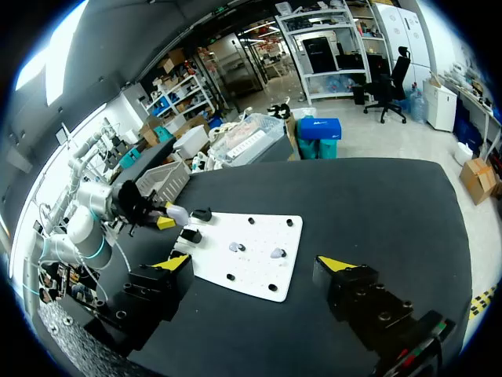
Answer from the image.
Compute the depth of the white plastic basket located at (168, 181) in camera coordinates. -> I'd say 20 inches.
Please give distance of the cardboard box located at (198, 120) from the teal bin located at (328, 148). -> roughly 99 inches
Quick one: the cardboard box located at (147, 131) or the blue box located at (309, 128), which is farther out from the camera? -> The cardboard box is the farther one.
